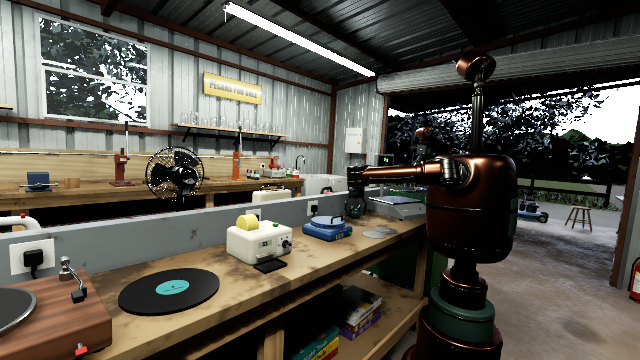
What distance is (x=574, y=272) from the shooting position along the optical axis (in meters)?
3.328

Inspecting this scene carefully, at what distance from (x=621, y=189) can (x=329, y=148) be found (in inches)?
866.20

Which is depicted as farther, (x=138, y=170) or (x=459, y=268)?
(x=138, y=170)

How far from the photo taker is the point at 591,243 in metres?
4.626

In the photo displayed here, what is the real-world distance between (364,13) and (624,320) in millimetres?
3764

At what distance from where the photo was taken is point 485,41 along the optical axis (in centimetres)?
373.6

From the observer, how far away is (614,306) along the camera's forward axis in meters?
2.564

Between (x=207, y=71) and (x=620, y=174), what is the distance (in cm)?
3118.3

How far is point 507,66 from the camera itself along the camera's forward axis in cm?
329.8

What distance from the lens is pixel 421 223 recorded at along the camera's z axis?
1.711 metres

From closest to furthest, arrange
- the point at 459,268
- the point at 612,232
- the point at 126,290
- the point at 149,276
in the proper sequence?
the point at 126,290 → the point at 149,276 → the point at 459,268 → the point at 612,232

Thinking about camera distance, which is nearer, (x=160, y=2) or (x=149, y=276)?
(x=149, y=276)

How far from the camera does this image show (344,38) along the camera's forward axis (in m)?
3.453

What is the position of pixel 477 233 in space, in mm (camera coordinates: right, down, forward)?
(666, 226, 1153)

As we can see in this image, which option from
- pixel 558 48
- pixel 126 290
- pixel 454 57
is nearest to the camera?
pixel 126 290

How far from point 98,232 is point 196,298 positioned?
0.399 metres

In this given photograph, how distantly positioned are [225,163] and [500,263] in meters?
3.872

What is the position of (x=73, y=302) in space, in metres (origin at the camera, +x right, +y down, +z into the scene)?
(-0.473, 0.235, 0.524)

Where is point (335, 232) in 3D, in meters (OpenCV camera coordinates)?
(0.071, 0.242, 1.257)

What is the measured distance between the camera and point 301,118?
4.930 m

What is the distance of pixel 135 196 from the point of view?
98.75 inches

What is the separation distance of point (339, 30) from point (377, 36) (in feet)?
1.800

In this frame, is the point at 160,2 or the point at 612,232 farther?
the point at 612,232
